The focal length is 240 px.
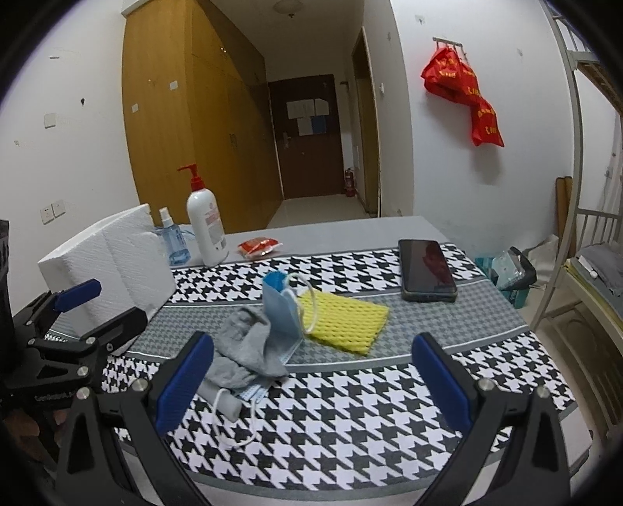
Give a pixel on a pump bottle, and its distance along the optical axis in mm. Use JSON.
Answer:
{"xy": [205, 226], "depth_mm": 400}

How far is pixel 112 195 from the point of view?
1.11 metres

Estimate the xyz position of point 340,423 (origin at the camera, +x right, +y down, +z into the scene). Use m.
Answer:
(0.024, 0.131, 0.164)

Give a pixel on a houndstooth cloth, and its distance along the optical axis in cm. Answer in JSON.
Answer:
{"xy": [351, 409], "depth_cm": 17.5}

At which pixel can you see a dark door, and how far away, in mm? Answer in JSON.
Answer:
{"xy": [308, 136], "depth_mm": 3415}

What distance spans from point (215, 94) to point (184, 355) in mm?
2041

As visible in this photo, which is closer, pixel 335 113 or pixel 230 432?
pixel 230 432

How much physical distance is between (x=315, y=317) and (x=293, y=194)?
12.694 feet

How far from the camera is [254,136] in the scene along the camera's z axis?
2452 mm

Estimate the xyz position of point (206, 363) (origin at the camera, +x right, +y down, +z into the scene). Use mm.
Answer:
(-50, 46, 98)

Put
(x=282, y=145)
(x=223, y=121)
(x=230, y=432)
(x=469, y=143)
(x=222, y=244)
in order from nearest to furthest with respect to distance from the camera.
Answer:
1. (x=230, y=432)
2. (x=222, y=244)
3. (x=469, y=143)
4. (x=223, y=121)
5. (x=282, y=145)

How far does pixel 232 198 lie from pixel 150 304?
1.73 m

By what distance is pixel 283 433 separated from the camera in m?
0.16

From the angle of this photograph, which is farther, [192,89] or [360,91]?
[360,91]

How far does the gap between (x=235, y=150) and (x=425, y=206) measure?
1.66 meters

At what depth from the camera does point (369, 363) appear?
21.6 centimetres

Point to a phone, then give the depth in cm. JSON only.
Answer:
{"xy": [426, 271], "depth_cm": 31.8}

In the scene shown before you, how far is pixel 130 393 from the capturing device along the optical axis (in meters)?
0.06

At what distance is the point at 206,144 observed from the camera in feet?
4.52

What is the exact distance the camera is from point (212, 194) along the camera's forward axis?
0.41 meters

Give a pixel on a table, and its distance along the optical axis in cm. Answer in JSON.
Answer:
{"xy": [351, 228], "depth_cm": 51.6}

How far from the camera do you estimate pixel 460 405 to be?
6.0cm
